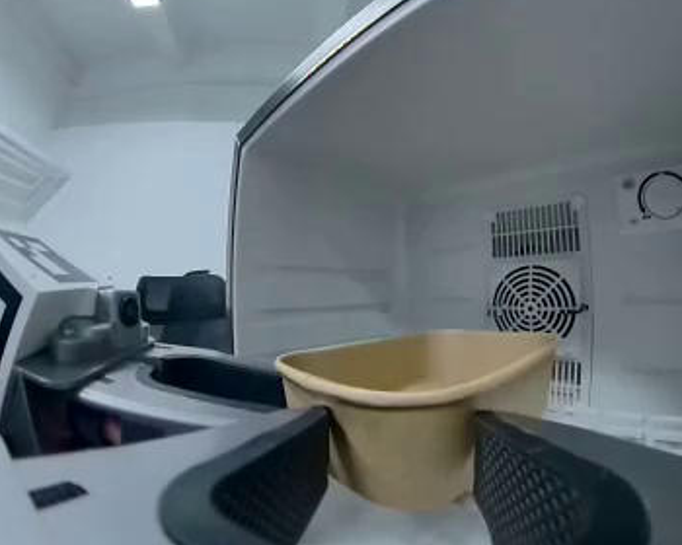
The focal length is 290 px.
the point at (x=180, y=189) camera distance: 2.291 meters
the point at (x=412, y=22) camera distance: 0.113 meters
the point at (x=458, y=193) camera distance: 0.309 meters
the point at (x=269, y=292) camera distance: 0.278 meters
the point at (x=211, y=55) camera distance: 2.358 meters
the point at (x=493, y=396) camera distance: 0.090 meters
